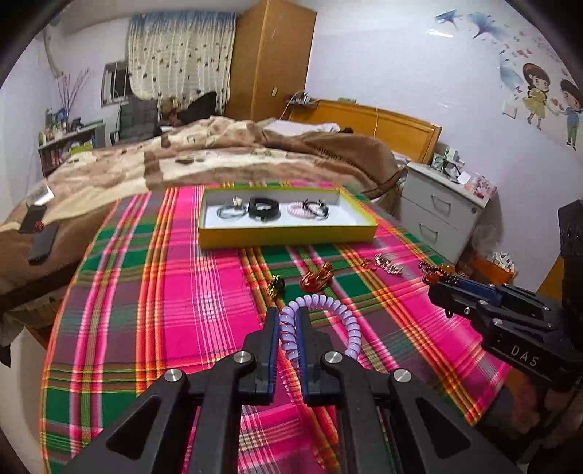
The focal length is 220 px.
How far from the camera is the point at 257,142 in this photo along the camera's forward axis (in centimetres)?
124.7

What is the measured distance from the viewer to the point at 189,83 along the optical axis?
1808 millimetres

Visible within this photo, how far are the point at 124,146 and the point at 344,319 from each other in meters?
1.637

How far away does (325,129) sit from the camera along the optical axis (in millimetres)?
1519

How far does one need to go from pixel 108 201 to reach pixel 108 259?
40.3cm

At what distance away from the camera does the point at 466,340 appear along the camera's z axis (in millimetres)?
209

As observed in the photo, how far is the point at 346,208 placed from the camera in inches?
17.50

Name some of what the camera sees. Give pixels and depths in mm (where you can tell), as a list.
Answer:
- red bracelet (316, 279)
- plaid cloth (175, 292): 224 mm
- yellow tray (288, 235): 314 mm
- lilac spiral band (320, 323)

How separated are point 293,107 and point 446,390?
2372mm

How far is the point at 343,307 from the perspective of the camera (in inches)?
5.49

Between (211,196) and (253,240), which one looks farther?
(211,196)

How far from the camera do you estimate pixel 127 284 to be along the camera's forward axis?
0.217 meters

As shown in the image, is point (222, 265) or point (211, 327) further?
point (222, 265)

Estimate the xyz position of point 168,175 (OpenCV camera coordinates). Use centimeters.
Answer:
(-42.3, -27.8, 66.9)

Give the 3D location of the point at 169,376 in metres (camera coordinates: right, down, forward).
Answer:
(-0.042, 0.043, 0.062)

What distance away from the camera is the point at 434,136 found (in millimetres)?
975

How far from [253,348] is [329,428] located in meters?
0.116

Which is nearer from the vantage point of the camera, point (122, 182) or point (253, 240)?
point (253, 240)
